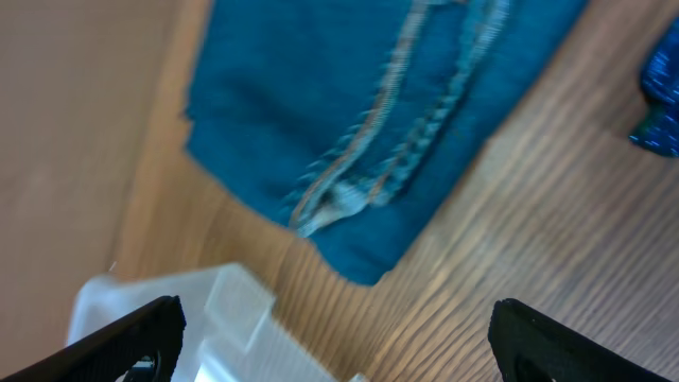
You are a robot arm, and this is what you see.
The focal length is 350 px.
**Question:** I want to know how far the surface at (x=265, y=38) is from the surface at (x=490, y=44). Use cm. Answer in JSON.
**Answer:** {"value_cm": 16.2}

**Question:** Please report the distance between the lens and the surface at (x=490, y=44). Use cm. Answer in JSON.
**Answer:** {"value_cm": 19.6}

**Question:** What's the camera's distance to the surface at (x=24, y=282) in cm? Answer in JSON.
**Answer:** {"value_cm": 42.3}

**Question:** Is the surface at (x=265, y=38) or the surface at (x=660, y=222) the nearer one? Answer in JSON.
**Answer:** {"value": "surface at (x=660, y=222)"}

